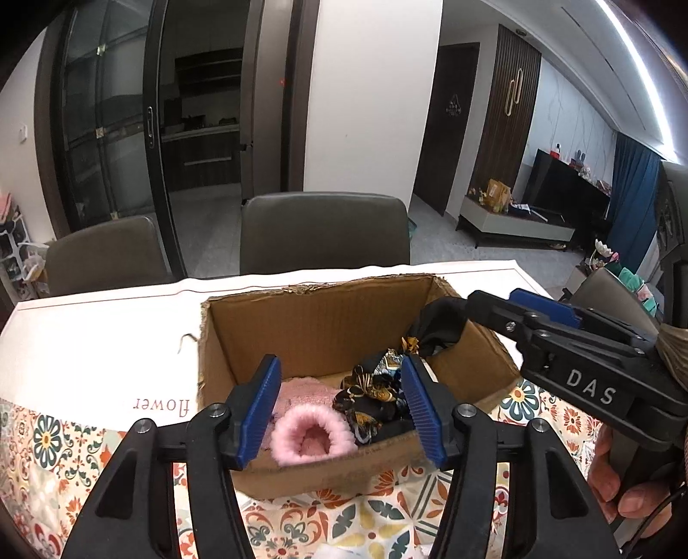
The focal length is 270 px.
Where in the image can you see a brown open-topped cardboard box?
(327, 318)

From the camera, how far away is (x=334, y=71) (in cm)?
83.8

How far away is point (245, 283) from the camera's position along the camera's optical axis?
45.4 centimetres

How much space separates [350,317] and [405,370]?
0.154 meters

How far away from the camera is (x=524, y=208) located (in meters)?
2.125

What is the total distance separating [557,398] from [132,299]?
77.9cm

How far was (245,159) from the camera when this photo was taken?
1243 millimetres

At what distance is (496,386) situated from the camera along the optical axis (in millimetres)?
192

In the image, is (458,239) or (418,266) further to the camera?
(458,239)

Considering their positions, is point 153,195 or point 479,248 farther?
point 479,248

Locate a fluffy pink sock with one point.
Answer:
(308,434)

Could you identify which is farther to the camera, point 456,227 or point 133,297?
point 456,227

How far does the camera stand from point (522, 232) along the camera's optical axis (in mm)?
2228

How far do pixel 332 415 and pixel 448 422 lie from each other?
0.514ft

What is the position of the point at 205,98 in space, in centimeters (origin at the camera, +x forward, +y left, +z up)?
(224.8, 164.6, 235.3)

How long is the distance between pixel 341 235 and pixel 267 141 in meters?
0.968

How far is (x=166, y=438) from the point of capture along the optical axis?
63 millimetres

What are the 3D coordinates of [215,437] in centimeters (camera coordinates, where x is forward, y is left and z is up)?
(6.4, 3.7, -4.3)

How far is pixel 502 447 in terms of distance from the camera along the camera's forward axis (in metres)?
0.060
